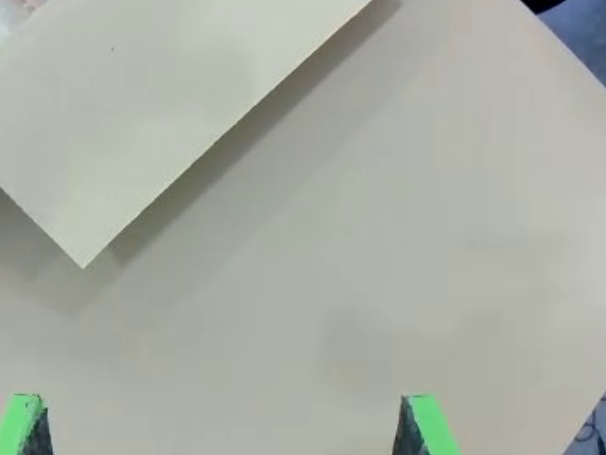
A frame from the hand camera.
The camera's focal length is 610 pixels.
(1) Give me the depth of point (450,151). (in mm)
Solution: 452 mm.
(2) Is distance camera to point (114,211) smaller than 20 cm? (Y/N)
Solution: N.
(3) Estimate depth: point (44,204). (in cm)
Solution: 33.0 cm.
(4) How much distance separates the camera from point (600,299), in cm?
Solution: 45.8 cm.
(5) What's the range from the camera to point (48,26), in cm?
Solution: 31.6 cm.
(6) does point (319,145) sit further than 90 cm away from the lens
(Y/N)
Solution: N.
